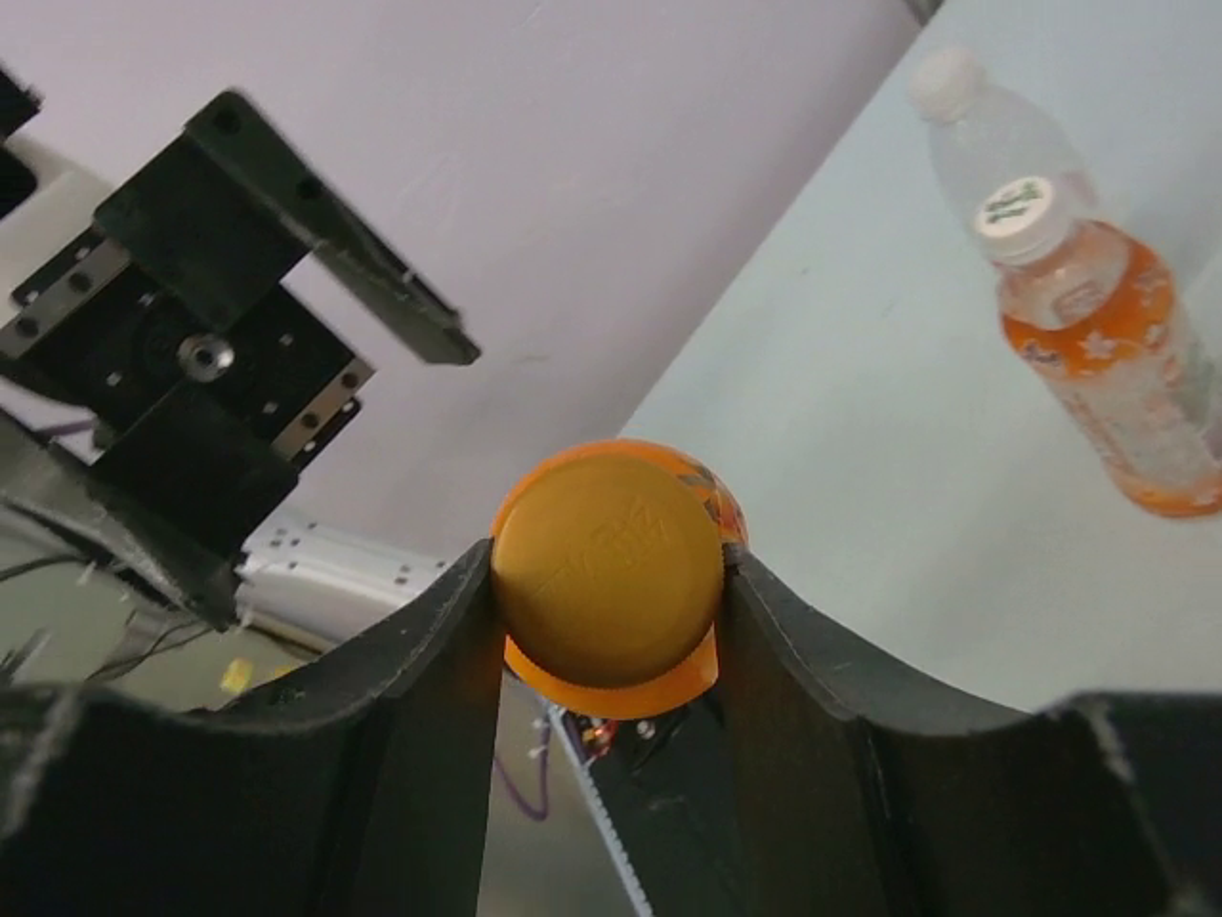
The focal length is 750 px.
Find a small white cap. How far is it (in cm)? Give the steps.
Pixel: (948, 81)
Endpoints: (923, 61), (969, 107)
Apparent span = √((969 − 923)² + (107 − 61)²) = 65 px
True span ≈ 3.3 cm
Depth = focal length × true span ÷ apparent span = 750 × 3.3 ÷ 65 = 38.1 cm
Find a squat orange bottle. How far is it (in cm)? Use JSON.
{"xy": [1093, 314], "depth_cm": 28.7}
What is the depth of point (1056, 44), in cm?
64.8
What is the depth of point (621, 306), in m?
0.868
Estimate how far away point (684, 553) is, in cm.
11.8
